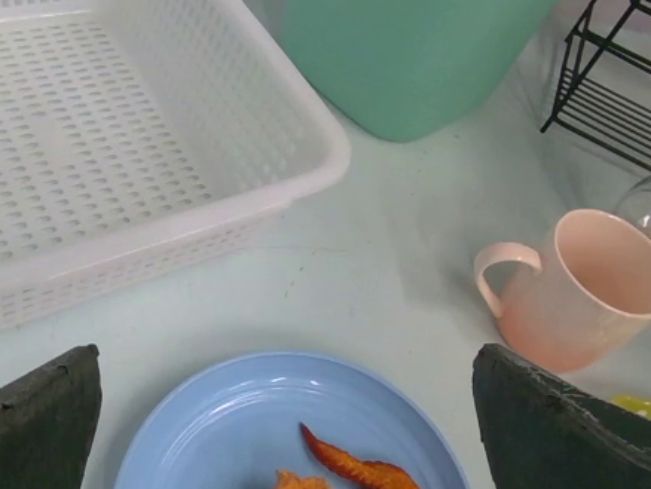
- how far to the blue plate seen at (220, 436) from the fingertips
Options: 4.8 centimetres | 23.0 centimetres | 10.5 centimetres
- 23.0 centimetres
